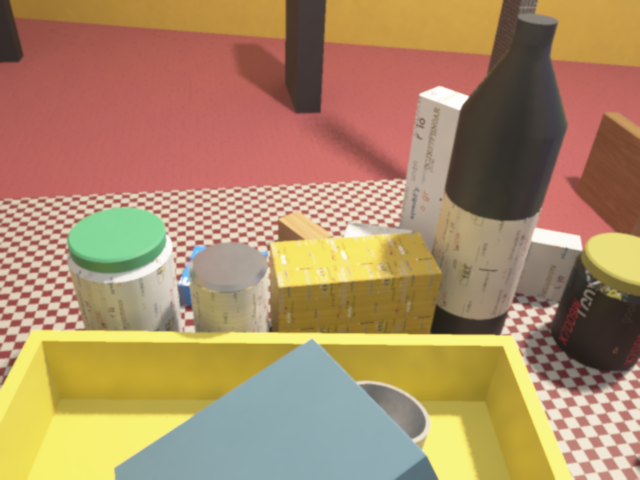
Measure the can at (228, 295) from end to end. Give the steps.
Actual size ~ 7.7 cm
Opposite edges: (228, 242), (228, 332)
Size in pixels = 332 - 242 = 90 px
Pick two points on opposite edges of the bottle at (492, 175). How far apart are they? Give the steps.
Actual size ~ 8.4 cm
Opposite edges: (449, 167), (548, 186)
Size in pixels = sqrt((548 - 449)**2 + (186 - 167)**2) = 101 px
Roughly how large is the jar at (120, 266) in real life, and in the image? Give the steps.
Actual size ~ 10.8 cm
Opposite edges: (113, 208), (129, 331)
Size in pixels = sqrt((129 - 113)**2 + (331 - 208)**2) = 124 px
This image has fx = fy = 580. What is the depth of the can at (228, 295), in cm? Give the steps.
Depth = focal length * actual size / size in pixels = 580 * 7.7 / 90 = 49.6 cm
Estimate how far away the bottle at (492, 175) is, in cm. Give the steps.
Depth = focal length * actual size / size in pixels = 580 * 8.4 / 101 = 48.2 cm
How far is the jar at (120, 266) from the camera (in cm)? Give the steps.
Depth = focal length * actual size / size in pixels = 580 * 10.8 / 124 = 50.5 cm
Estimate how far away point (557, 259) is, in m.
0.620
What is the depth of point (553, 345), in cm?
59.3
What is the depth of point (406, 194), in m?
0.705
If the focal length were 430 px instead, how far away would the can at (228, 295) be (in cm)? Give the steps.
Depth = focal length * actual size / size in pixels = 430 * 7.7 / 90 = 36.8 cm
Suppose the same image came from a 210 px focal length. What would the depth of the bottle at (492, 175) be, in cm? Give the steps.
Depth = focal length * actual size / size in pixels = 210 * 8.4 / 101 = 17.5 cm
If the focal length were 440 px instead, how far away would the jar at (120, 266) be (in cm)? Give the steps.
Depth = focal length * actual size / size in pixels = 440 * 10.8 / 124 = 38.3 cm
